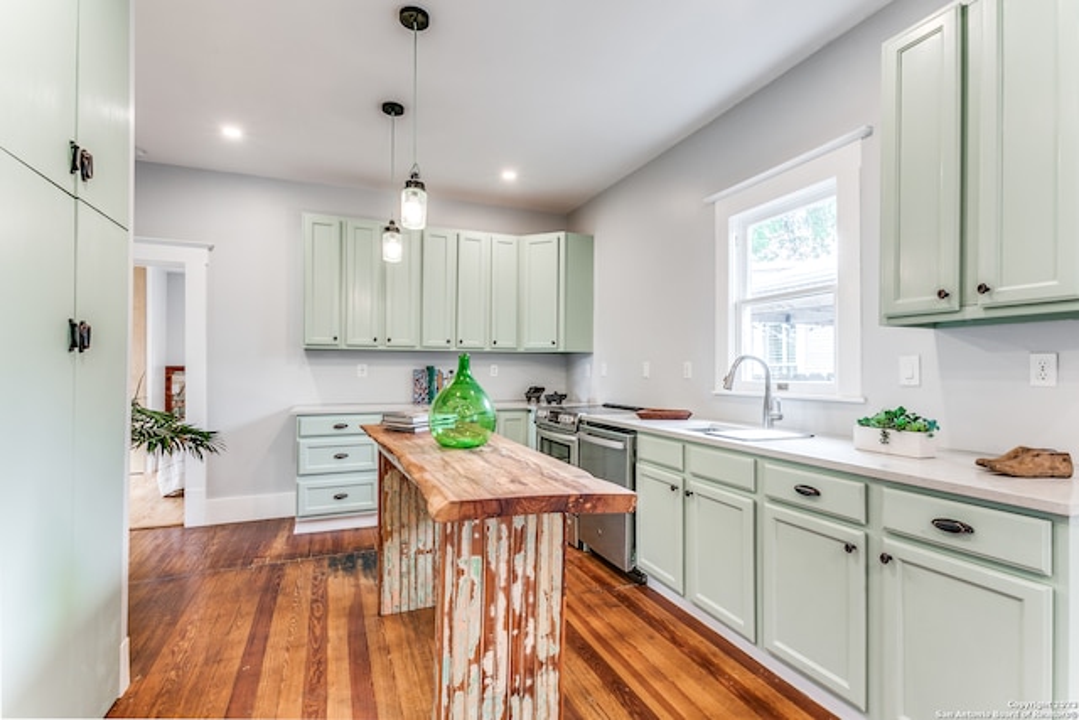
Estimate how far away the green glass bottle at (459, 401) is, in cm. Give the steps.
Edges: (462, 353), (462, 449)
Physical size ~ 35.5 cm
Apparent size = 449 - 353 = 96 px
Focal length ~ 510 px
Distance from the camera = focal length * physical size / apparent size = 510 * 35.5 / 96 = 188.6 cm
